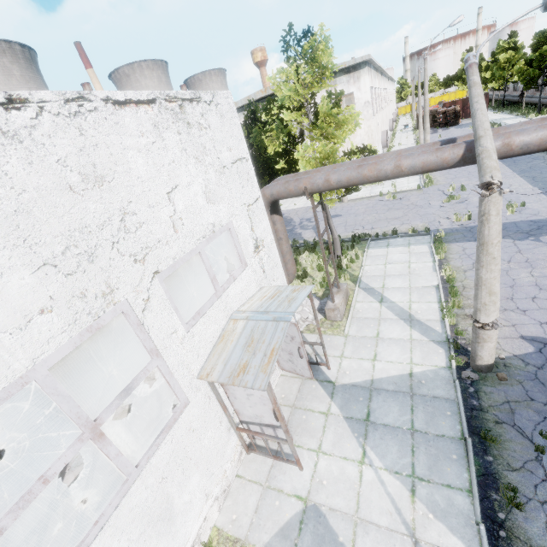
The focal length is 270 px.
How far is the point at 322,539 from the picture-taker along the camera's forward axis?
514 cm

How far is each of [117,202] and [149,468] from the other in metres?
4.32

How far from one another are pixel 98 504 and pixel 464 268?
46.2 feet

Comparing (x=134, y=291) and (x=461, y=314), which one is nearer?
(x=134, y=291)

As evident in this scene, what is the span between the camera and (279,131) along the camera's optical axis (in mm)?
12781

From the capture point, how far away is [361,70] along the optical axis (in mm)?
23500

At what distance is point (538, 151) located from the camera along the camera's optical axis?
6.02 meters

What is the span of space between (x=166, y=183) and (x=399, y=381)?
24.8 ft

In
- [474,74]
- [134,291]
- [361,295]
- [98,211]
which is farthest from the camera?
[361,295]

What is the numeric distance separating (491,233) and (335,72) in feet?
82.3

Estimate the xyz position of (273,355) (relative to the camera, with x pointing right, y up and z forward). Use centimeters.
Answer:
(1, -158, 525)

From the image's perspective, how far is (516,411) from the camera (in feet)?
19.7

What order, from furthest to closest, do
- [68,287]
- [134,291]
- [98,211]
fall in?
[134,291] → [98,211] → [68,287]

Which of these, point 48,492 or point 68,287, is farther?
point 48,492

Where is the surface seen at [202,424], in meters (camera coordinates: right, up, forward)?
(-1.47, -3.10, 5.62)

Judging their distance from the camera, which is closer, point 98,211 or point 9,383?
point 9,383

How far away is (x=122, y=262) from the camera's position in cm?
423

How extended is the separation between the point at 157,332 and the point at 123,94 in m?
3.93

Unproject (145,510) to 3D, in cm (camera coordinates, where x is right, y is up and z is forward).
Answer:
(-206, -382, 441)

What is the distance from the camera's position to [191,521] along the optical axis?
525 centimetres

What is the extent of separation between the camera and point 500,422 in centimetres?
601

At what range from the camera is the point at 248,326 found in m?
6.12

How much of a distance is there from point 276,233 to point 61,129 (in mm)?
7641
